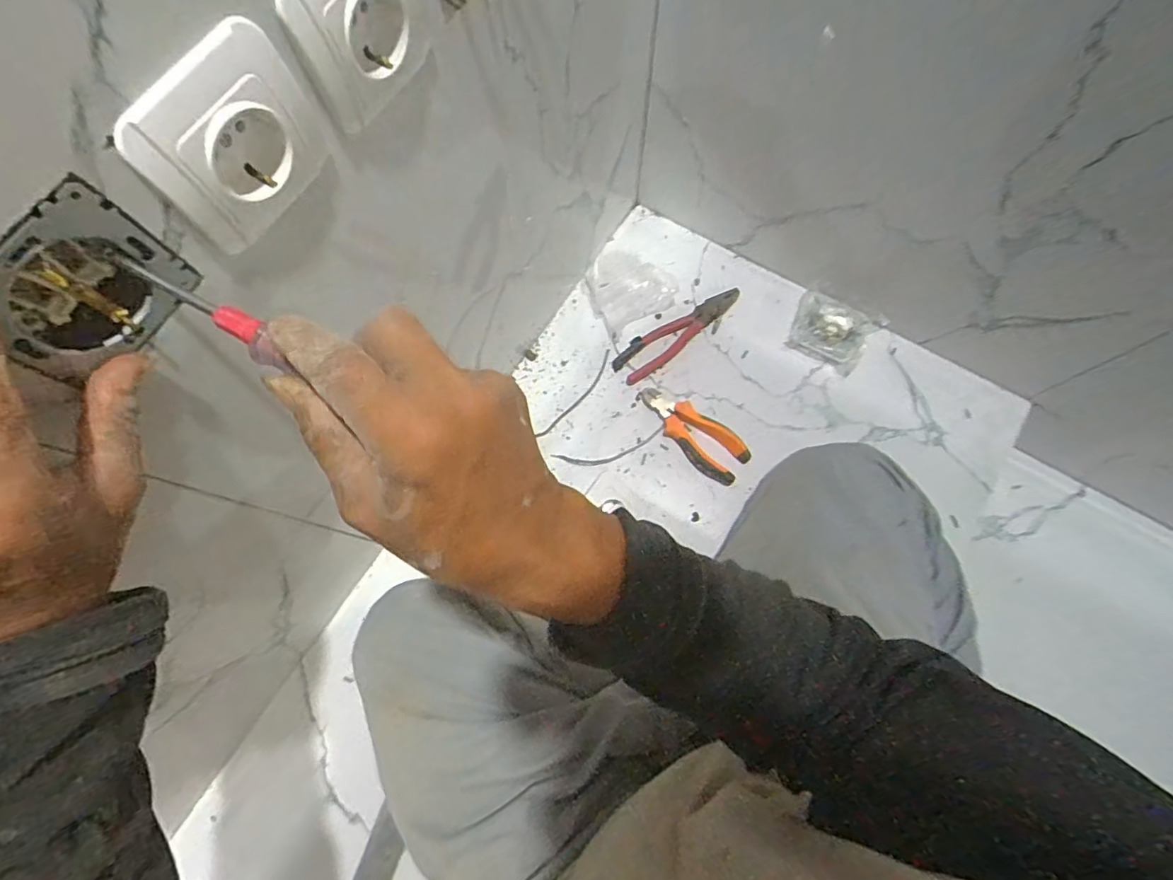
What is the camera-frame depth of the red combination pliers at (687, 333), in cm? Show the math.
Edges: (616, 372), (740, 293)
True size across the line of sight ≈ 19.8 cm
Size in pixels = √((740 - 616)² + (372 - 293)²) = 147 px
Focal length ≈ 560 px
Distance from the camera = focal length × true size / size in pixels = 560 × 19.8 / 147 = 75.4 cm
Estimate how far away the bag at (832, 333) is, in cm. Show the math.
Edges: (795, 314), (863, 349)
True size across the line of sight ≈ 10.1 cm
Size in pixels = √((863 - 795)² + (349 - 314)²) = 76 px
Distance from the camera = focal length × true size / size in pixels = 560 × 10.1 / 76 = 74.4 cm
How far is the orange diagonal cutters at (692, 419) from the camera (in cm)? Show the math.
Edges: (642, 389), (743, 464)
True size across the line of sight ≈ 16.2 cm
Size in pixels = √((743 - 642)² + (464 - 389)²) = 126 px
Distance from the camera = focal length × true size / size in pixels = 560 × 16.2 / 126 = 72.0 cm
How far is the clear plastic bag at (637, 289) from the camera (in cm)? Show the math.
Edges: (598, 312), (667, 272)
True size across the line of sight ≈ 11.1 cm
Size in pixels = √((667 - 598)² + (312 - 272)²) = 80 px
Distance from the camera = focal length × true size / size in pixels = 560 × 11.1 / 80 = 77.7 cm
